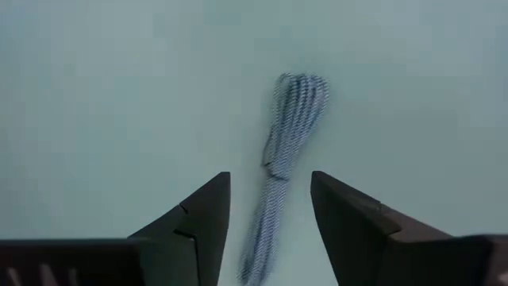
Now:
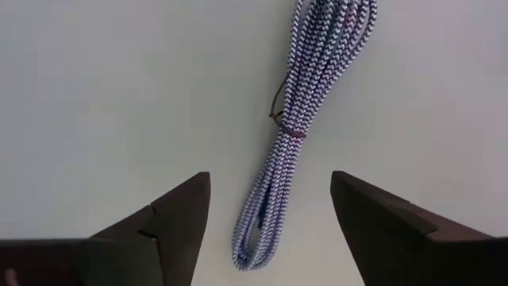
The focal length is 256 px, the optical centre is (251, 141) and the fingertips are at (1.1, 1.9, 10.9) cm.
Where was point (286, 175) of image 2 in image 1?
[276, 207]
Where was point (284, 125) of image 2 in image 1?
[272, 172]
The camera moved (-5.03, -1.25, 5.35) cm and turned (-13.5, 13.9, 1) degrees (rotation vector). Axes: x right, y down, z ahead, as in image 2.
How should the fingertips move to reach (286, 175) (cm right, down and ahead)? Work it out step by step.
In image 1: (276, 207)
Lens distortion: small
Corrected for the turn = (276, 207) rotated by (13.5, -13.9, -1) degrees = (214, 145)
Shift in x = 214 − 286 = -72 px
Pixels from centre = 214 − 251 = -37 px
Depth = (focal length × move right − pixels from centre × move ahead) / shift = (256 × (-5.03) − (-37) × 5.35) / (-72) = (-1287.68 − (-197.95)) / (-72) = -1089.73 / (-72) = 15.1 cm
Right of the camera = (x − centre x) × depth / focal length = (286 − 251) × 15.1 / 256 = 2.1 cm
Down from the camera = (y − centre y) × depth / focal length = (175 − 141) × 15.1 / 256 = 2.0 cm
Offset = (right, down, depth) − fingertips = (2.1, 2.0, 15.1) − (1.1, 1.9, 10.9) = (1.0, 0.1, 4.2) cm
If I closed now, would that point be between the fingertips? no
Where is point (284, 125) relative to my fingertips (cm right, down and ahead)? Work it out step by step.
In image 1: (272, 172)
Lens distortion: small
Corrected for the turn = (272, 172) rotated by (13.5, -13.9, -1) degrees = (209, 111)
Shift in x = 209 − 284 = -75 px
Pixels from centre = 209 − 251 = -42 px
Depth = (focal length × move right − pixels from centre × move ahead) / shift = (256 × (-5.03) − (-42) × 5.35) / (-75) = (-1287.68 − (-224.7)) / (-75) = -1062.98 / (-75) = 14.2 cm
Right of the camera = (x − centre x) × depth / focal length = (284 − 251) × 14.2 / 256 = 1.8 cm
Down from the camera = (y − centre y) × depth / focal length = (125 − 141) × 14.2 / 256 = -0.9 cm
Offset = (right, down, depth) − fingertips = (1.8, -0.9, 14.2) − (1.1, 1.9, 10.9) = (0.7, -2.8, 3.3) cm
If I closed now, would that point be between the fingertips? no
